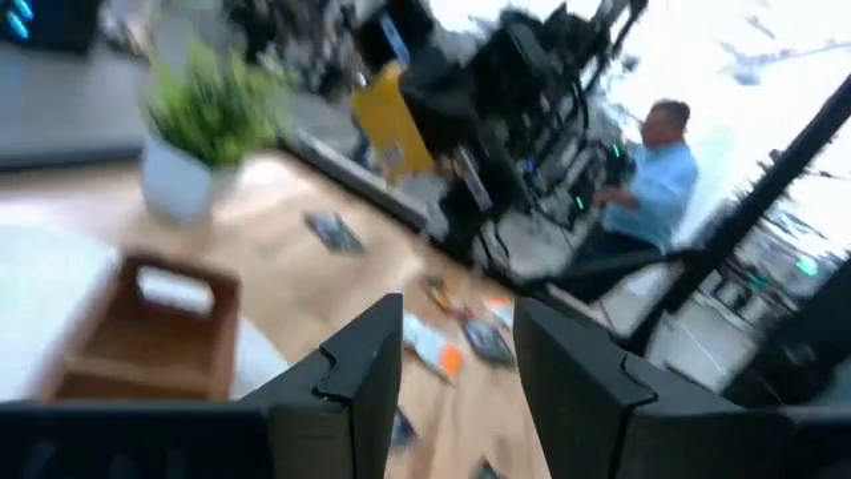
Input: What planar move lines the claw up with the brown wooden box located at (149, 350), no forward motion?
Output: Left by 185 millimetres; down by 99 millimetres
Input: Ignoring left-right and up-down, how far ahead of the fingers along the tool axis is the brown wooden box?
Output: Around 130 millimetres
